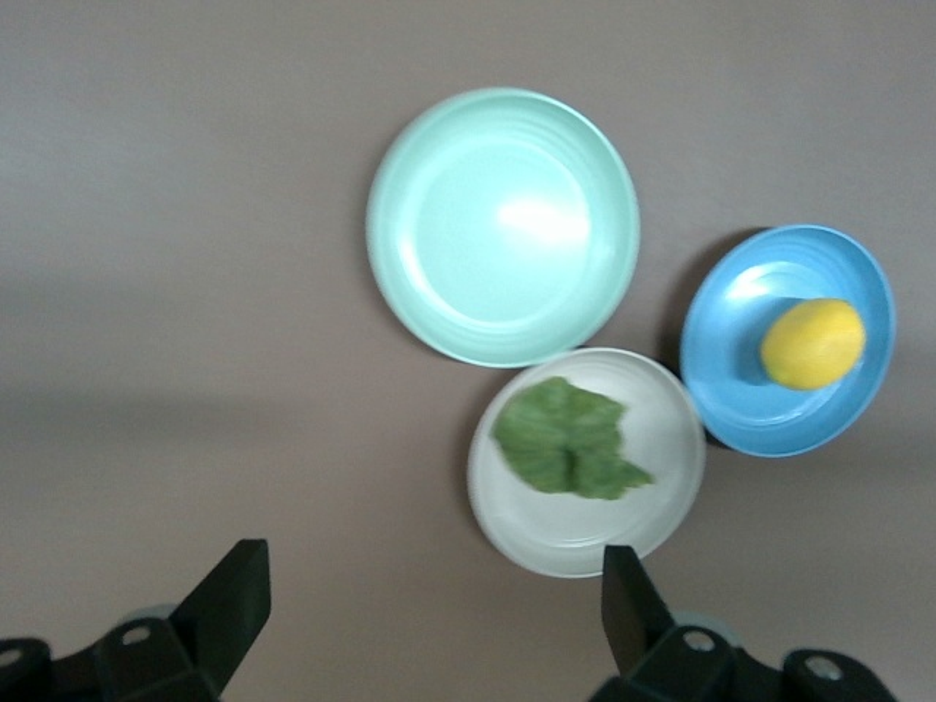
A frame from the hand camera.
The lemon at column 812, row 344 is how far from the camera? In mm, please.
435 millimetres.
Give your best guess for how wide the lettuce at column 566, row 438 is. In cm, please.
9.8 centimetres.
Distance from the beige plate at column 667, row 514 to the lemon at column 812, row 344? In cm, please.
18.1 centimetres.
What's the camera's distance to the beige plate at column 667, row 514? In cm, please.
48.9 centimetres.
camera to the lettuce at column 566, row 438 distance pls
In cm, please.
44.9 centimetres.
